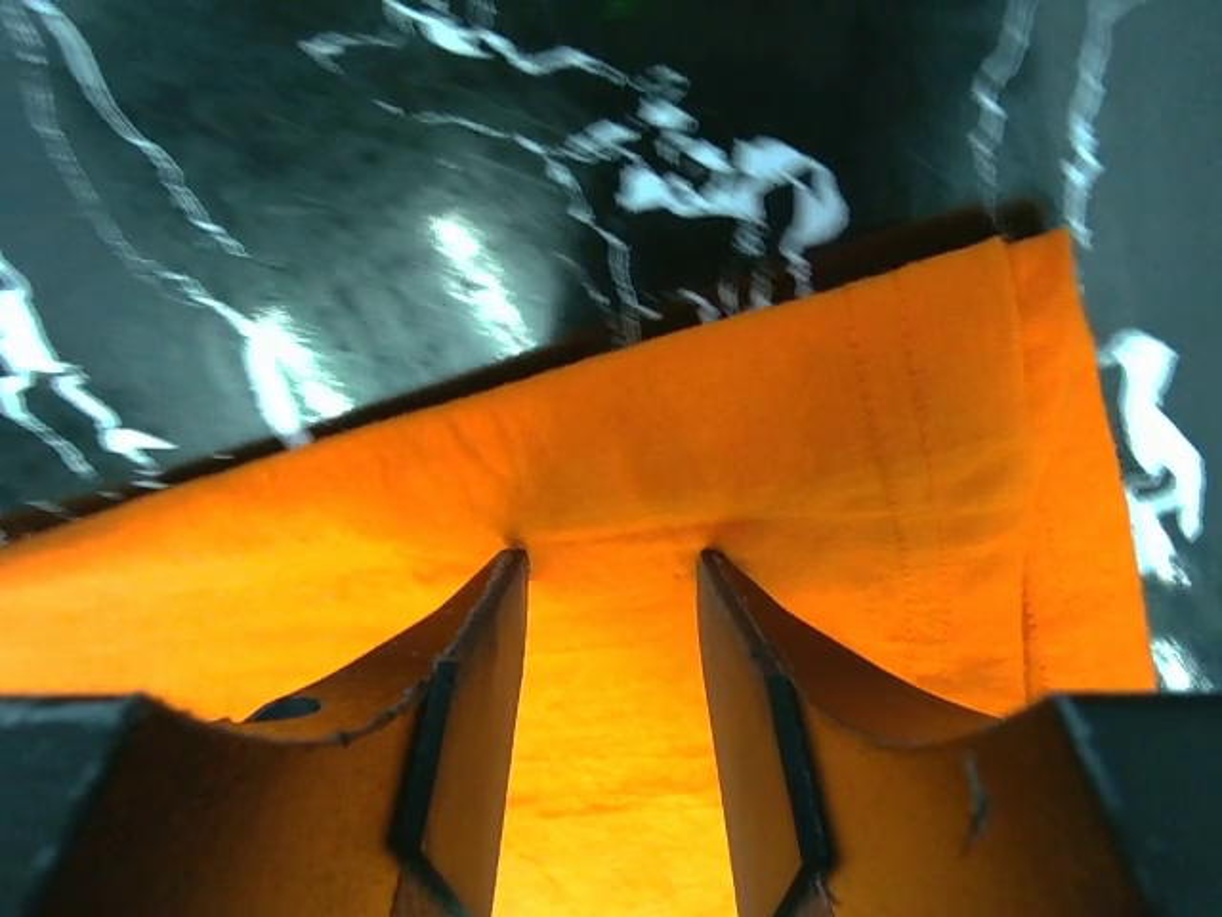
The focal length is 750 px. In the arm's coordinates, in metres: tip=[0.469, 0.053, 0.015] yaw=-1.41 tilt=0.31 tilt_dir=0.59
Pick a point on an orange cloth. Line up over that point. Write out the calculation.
Orange cloth: at (888, 444)
Going straight down, the gripper lands at: (609, 564)
Error right in the image ~ 0.048 m
Error up in the image ~ 0.033 m
Image right, in the arm's axes = (cos(yaw), sin(yaw)) = (cos(-1.41), sin(-1.41)) = (0.160, -0.987)
Image up, in the arm's axes = (-sin(yaw), cos(yaw)) = (0.987, 0.160)
Move = error right * image right + error up * image up = 0.048 * (0.160, -0.987) + 0.033 * (0.987, 0.160) = (0.040, -0.042) m
Goal = tip + move = (0.469, 0.053) + (0.040, -0.042) = (0.509, 0.011) m
Length of the move = sqrt(0.040**2 + (-0.042)**2) = 0.058 m
Lined up before the move (within 0.02 m)? 0.058 >= 0.02, so no
